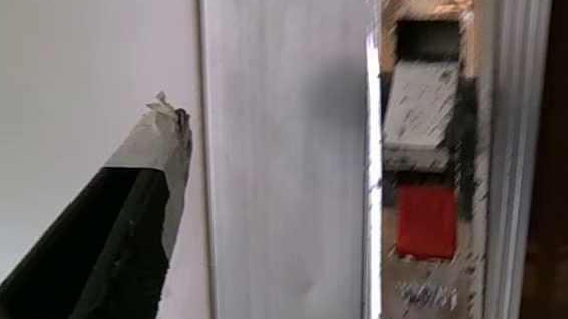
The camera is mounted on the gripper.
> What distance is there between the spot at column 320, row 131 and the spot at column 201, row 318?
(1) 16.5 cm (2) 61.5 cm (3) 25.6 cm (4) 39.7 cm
1
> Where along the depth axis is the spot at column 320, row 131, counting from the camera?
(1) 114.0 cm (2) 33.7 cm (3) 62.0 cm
2
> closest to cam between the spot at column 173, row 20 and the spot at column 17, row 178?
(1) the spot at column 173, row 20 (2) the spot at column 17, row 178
1
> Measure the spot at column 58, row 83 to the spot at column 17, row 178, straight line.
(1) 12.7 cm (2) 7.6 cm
2
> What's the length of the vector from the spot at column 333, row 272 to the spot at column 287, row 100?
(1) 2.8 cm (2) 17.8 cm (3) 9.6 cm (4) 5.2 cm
3
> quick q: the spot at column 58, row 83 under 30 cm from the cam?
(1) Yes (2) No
2
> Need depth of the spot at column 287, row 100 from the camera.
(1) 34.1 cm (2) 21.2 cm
1
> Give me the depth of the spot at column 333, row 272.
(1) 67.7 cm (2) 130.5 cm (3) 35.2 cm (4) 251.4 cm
3
